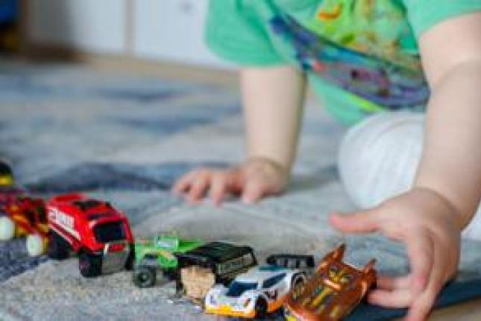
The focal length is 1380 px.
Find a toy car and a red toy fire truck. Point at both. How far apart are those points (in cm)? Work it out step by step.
Toy car: at (254, 292), depth ~ 71.7 cm
Red toy fire truck: at (89, 234), depth ~ 76.3 cm
Offset across the image ~ 9.4 cm
Depth offset = 76.3 - 71.7 = 4.6 cm
Straight-line distance = sqrt(offset across the image**2 + depth offset**2) = sqrt(9.4**2 + 4.6**2) = 10.5 cm
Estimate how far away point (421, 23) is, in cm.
78.7
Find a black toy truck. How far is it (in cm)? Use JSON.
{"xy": [220, 260], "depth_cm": 74.3}
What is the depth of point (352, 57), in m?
0.955
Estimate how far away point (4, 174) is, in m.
0.902
